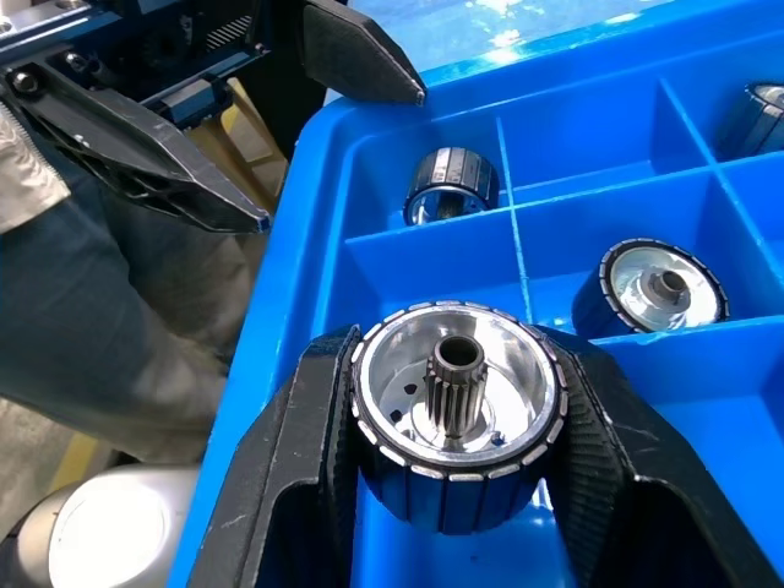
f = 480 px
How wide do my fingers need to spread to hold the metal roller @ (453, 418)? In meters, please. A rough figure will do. 0.03 m
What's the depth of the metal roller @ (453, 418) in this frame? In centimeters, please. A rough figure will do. 7 cm
